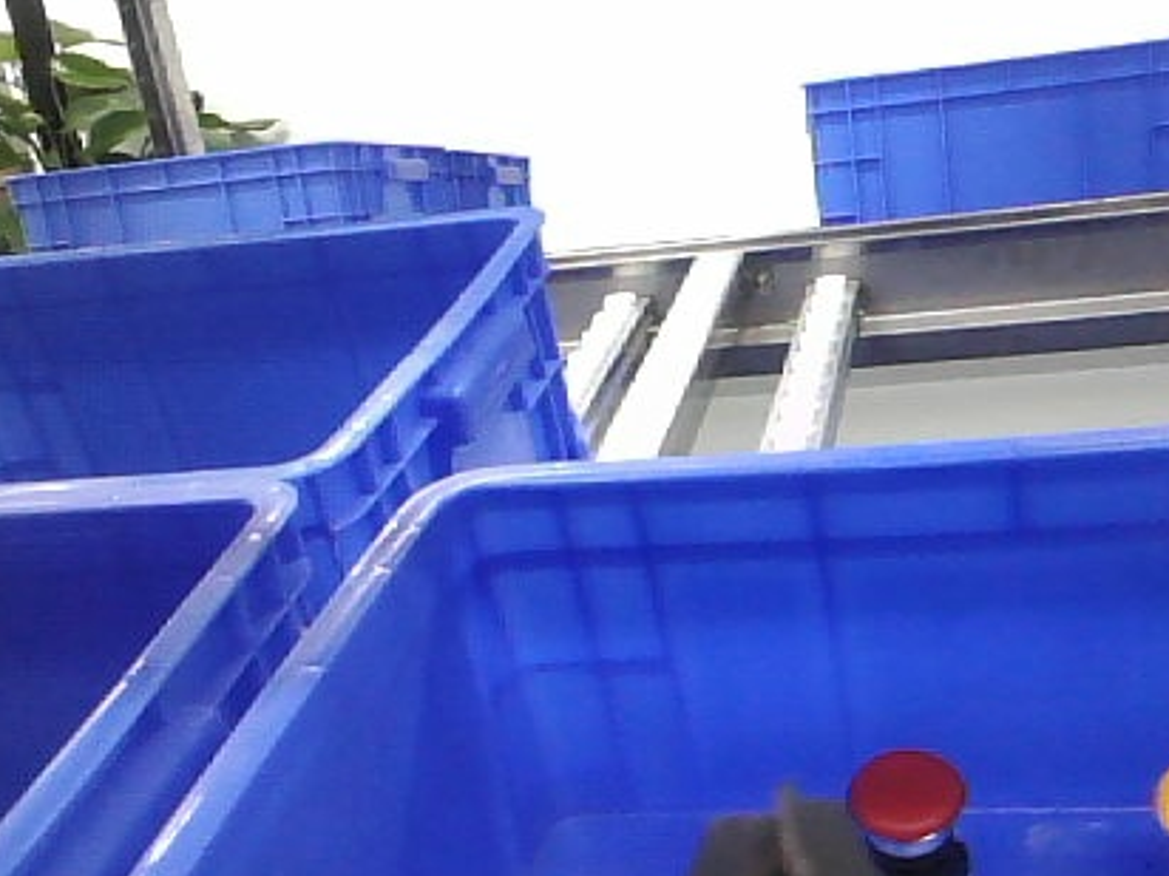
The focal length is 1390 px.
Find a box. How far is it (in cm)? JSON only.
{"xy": [245, 194], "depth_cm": 159.8}
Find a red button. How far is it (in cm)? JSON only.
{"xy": [909, 792], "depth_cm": 45.8}
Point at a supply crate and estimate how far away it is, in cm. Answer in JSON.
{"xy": [1090, 123], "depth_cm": 143.3}
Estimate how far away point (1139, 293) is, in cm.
111.8
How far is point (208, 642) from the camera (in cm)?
45.2
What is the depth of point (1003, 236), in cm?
111.7
